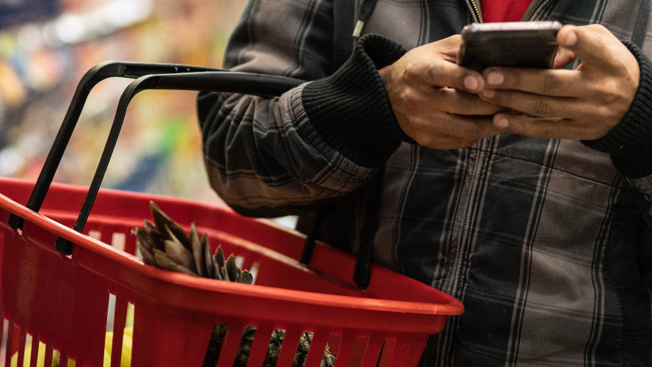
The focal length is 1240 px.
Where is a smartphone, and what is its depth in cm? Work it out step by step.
Location: (510, 45)
Edge pixels: (459, 52), (556, 40)
Size in the image = sqrt((556 - 459)^2 + (52 - 40)^2) = 98 px
True size: about 6.6 cm
Distance = focal length * true size / size in the image = 1240 * 6.6 / 98 = 83.5 cm
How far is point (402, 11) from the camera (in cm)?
116.5
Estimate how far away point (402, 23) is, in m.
1.16
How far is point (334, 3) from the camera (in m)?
1.20
